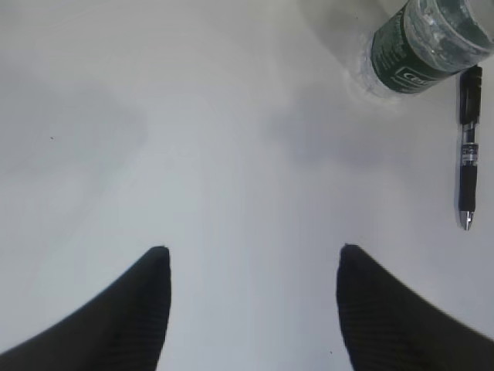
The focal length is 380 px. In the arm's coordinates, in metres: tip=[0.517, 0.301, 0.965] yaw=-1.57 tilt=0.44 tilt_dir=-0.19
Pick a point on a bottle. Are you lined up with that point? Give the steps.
Bottle: pixel (428, 42)
Where the gripper would land: (230, 226)
Offset right in the picture ≈ 0.116 m
Offset up in the picture ≈ 0.118 m
Picture right, in the arm's axes = (cos(yaw), sin(yaw)) = (cos(-1.57), sin(-1.57)) = (0.001, -1.000)
Picture up, in the arm's axes = (-sin(yaw), cos(yaw)) = (1.000, 0.001)
Move = offset right · picture right + offset up · picture up = 0.116 · (0.001, -1.000) + 0.118 · (1.000, 0.001) = (0.118, -0.116) m
Goal = tip + move = (0.517, 0.301) + (0.118, -0.116) = (0.635, 0.185) m
Distance to move = √(0.118² + (-0.116)²) = 0.165 m
Lined up (within 0.02 m)? 0.165 ≥ 0.02, so no
